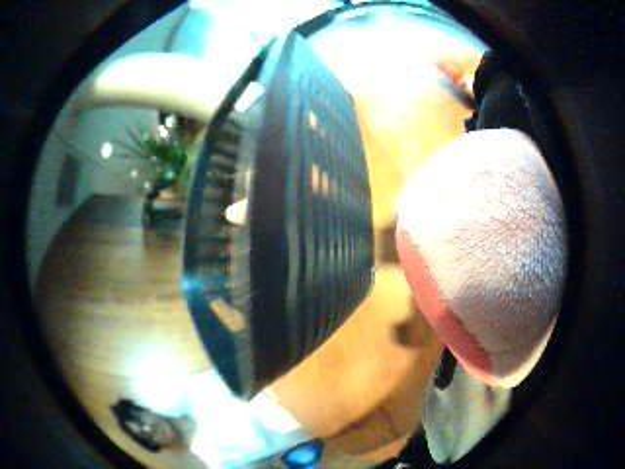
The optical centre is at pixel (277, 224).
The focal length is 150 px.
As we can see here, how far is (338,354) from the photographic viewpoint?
14.1 cm

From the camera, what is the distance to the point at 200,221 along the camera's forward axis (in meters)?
0.265

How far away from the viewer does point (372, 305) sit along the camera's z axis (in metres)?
0.130
